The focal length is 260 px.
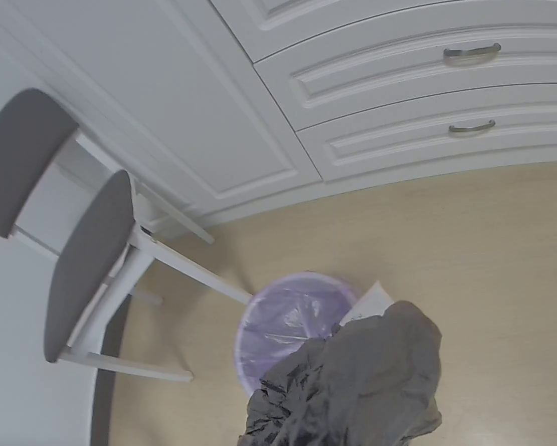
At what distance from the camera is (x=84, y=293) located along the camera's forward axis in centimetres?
41.6

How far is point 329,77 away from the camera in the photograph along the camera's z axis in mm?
491

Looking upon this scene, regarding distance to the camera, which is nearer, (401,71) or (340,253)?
(401,71)

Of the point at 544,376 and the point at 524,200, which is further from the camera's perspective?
the point at 524,200

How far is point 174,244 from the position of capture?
1.140 meters

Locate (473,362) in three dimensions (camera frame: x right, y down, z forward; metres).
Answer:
(0.383, 0.261, 0.371)

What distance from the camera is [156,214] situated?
37.24 inches

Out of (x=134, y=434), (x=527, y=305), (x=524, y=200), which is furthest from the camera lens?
(x=134, y=434)

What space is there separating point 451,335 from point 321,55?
0.608 metres

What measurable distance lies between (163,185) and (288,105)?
498 mm

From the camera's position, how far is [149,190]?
778 millimetres

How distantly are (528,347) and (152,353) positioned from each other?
1.152 m

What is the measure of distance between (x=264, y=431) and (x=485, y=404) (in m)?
0.519

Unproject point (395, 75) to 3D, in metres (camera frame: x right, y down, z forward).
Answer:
(0.215, -0.297, 0.456)

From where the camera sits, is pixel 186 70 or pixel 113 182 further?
pixel 113 182

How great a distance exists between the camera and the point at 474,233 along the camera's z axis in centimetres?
51.5

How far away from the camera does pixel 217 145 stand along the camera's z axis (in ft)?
2.241

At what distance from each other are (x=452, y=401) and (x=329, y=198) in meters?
0.639

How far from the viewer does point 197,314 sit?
83.6 centimetres

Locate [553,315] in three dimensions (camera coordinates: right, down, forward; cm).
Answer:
(55.4, 15.7, 32.5)

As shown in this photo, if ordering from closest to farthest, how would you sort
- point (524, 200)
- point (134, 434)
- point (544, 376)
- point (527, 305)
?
point (544, 376) < point (527, 305) < point (524, 200) < point (134, 434)

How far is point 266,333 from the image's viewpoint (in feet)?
1.435

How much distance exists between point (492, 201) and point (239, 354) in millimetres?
679
